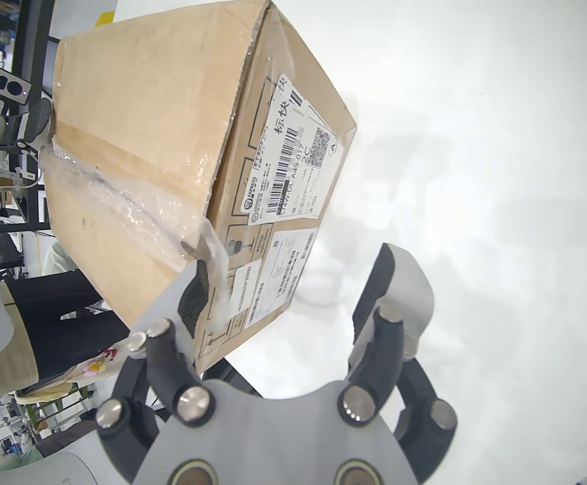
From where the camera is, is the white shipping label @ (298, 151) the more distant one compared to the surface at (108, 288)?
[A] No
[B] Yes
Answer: A
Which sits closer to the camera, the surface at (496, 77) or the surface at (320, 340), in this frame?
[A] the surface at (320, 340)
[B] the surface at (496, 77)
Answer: B
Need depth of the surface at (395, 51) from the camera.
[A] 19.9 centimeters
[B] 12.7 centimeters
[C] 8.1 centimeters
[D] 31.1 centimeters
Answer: A
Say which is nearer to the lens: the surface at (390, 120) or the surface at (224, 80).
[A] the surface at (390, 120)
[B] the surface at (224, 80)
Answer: B
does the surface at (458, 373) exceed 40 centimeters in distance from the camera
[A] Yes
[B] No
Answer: B
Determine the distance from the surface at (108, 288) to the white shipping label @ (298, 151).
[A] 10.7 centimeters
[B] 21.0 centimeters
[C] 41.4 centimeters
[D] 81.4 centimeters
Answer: B
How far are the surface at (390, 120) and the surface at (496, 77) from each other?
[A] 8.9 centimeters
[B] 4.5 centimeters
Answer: A
